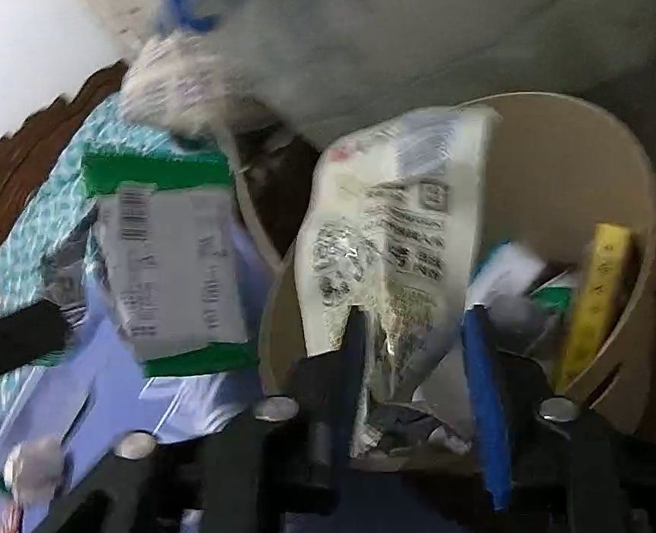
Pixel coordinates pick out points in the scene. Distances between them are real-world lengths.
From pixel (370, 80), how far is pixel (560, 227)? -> roughly 0.177 m
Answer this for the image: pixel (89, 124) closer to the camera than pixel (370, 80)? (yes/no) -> no
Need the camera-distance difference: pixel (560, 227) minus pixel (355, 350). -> roughly 0.133 m
